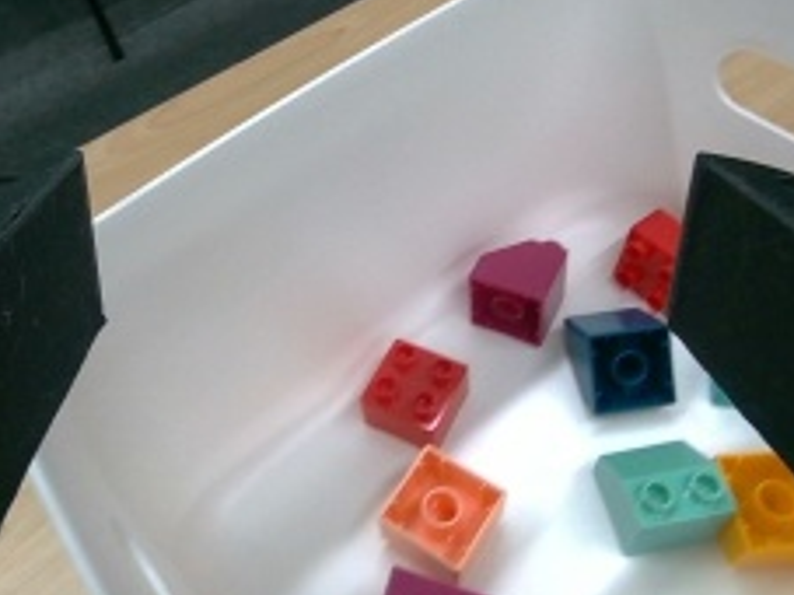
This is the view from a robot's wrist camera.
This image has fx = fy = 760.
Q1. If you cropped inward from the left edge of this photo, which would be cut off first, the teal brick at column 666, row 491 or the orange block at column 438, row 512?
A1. the orange block

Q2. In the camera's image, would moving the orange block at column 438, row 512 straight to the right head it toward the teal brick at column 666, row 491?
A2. yes

